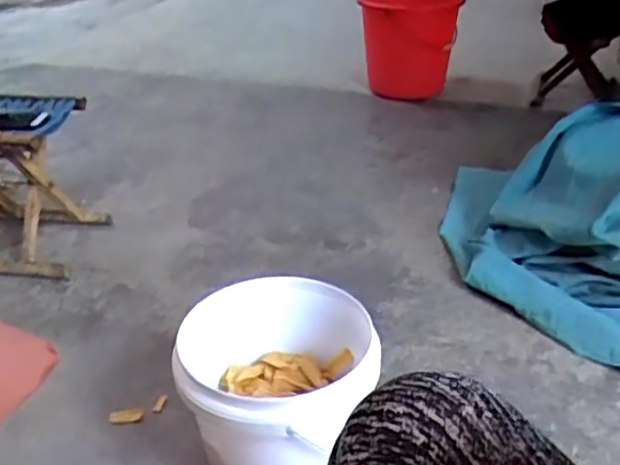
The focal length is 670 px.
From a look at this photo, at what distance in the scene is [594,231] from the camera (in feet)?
3.646

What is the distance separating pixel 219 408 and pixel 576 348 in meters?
0.674

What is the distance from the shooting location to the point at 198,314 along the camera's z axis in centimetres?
95.5

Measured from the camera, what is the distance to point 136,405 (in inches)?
40.00

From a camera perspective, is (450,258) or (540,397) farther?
(450,258)

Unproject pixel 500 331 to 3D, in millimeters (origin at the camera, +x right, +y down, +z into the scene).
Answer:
(336, 175, 1183)

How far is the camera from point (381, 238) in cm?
145.1

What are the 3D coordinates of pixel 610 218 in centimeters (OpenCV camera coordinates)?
(49.9, -2.2, 112.8)

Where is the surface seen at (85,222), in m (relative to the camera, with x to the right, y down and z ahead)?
(-0.498, -0.023, 1.470)

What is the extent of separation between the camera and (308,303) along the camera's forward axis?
933 millimetres

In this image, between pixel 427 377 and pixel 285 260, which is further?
pixel 285 260

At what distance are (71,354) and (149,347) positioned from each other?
13.2 cm

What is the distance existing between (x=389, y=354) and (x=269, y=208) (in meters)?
0.561

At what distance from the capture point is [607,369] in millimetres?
1091

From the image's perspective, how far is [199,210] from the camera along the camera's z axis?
1.557 metres

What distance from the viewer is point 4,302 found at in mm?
1261

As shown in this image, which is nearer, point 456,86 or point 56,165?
point 56,165

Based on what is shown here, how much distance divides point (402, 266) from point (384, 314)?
165 mm

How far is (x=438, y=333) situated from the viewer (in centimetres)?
119.7

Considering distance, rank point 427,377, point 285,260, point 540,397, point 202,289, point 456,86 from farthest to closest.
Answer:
point 456,86 > point 285,260 > point 202,289 > point 540,397 > point 427,377

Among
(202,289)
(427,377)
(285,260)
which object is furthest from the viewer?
(285,260)

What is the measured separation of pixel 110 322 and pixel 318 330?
1.472 ft

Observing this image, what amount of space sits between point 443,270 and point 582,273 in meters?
0.256
